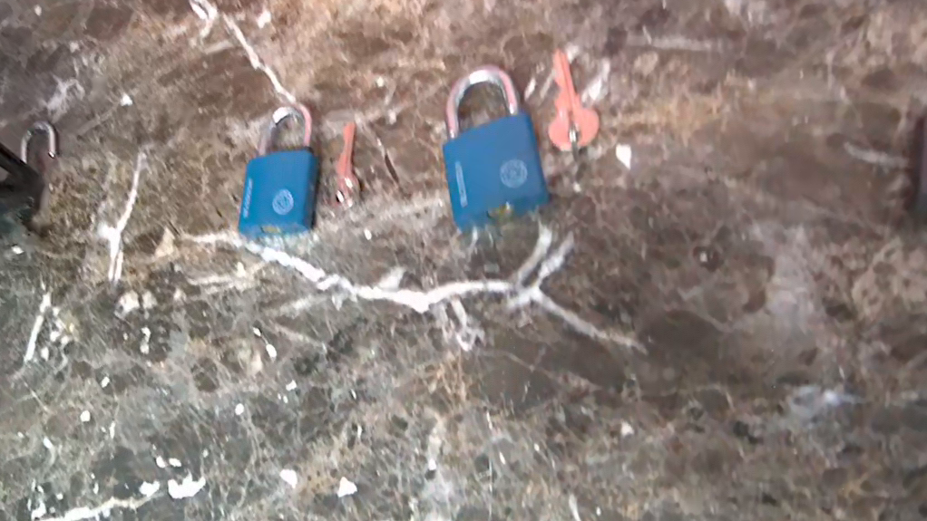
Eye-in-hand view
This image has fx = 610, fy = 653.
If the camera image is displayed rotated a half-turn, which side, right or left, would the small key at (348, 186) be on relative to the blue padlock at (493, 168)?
Right.
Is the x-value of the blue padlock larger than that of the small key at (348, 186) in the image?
Yes.
